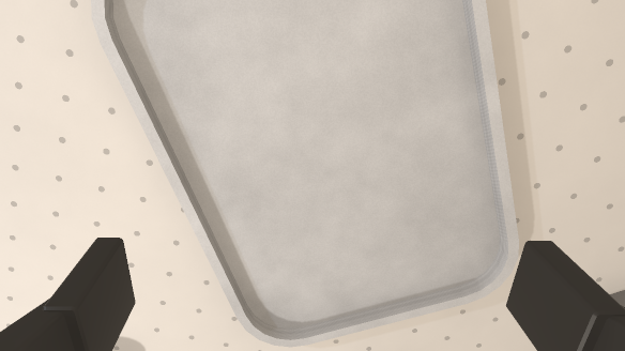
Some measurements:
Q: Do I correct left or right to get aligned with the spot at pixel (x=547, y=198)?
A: Right
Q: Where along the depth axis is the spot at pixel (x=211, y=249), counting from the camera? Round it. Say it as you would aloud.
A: Nine inches
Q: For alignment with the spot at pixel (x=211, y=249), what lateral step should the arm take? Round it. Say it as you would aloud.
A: Two inches to the left
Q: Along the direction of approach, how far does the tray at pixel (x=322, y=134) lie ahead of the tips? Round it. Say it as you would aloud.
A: Four inches
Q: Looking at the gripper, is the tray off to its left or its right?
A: Right
